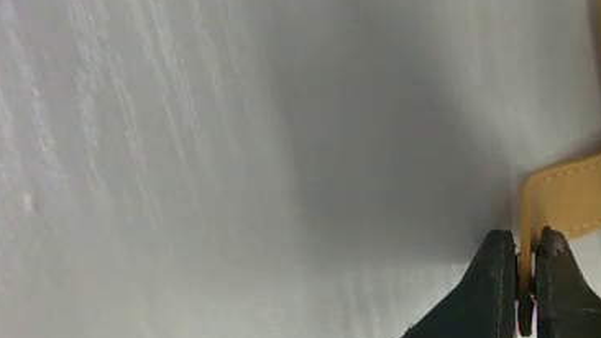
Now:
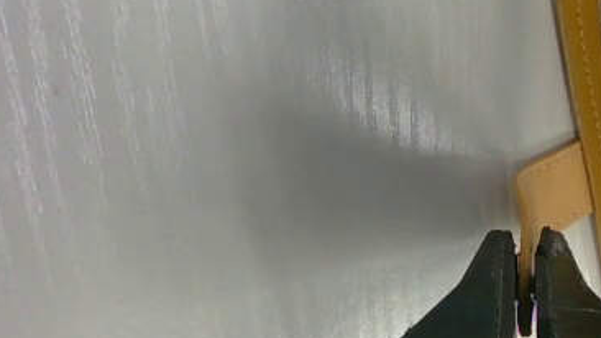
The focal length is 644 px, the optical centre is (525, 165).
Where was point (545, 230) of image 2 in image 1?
on the gripper
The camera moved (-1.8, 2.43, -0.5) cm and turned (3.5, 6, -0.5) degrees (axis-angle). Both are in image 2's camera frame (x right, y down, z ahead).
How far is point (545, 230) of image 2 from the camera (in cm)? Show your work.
Match in image 1: it moves with the camera, so can't triangulate
Depth by eye ≈ 14.5 cm
